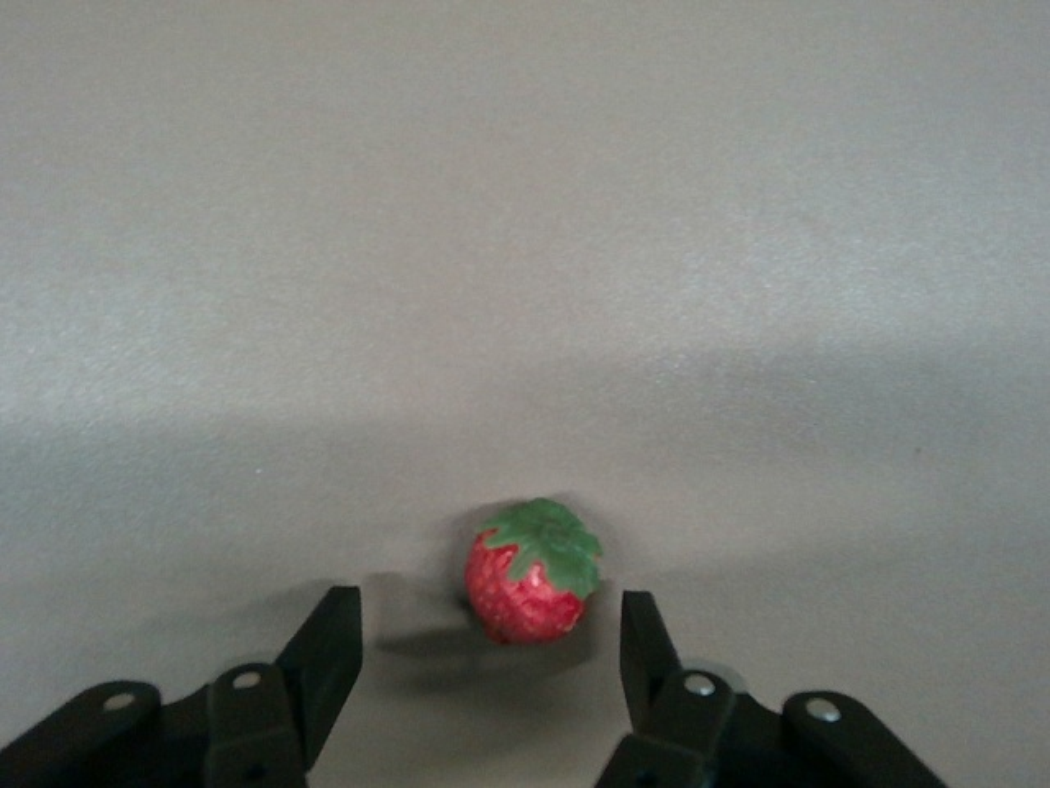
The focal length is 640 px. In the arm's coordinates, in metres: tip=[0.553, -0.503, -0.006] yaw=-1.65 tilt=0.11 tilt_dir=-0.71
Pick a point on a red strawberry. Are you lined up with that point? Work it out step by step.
Red strawberry: at (530, 575)
Going straight down, the gripper lands at: (490, 641)
Error right in the picture: about 0.010 m
Error up in the picture: about 0.024 m
Picture right, in the arm's axes = (cos(yaw), sin(yaw)) = (cos(-1.65), sin(-1.65)) = (-0.079, -0.997)
Picture up, in the arm's axes = (-sin(yaw), cos(yaw)) = (0.997, -0.079)
Move = error right * picture right + error up * picture up = 0.010 * (-0.079, -0.997) + 0.024 * (0.997, -0.079) = (0.023, -0.012) m
Target = tip + move = (0.553, -0.503) + (0.023, -0.012) = (0.576, -0.515) m
Distance to move = sqrt(0.023^2 + (-0.012)^2) = 0.026 m
Lined up (within 0.02 m)? 0.026 >= 0.02, so no
